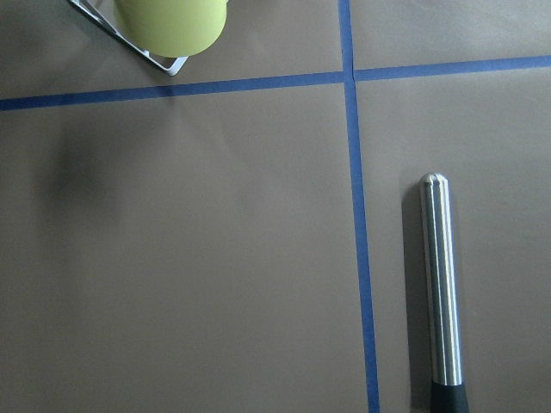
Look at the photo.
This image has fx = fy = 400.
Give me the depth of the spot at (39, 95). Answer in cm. Maybe 35.0 cm.
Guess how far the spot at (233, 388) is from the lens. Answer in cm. The camera is 34.7 cm from the spot at (233, 388).
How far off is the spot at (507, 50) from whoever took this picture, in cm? It's 34.4 cm away.
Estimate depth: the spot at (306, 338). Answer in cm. About 34.6 cm from the camera.
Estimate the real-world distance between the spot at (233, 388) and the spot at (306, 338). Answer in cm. Close to 7.6 cm.
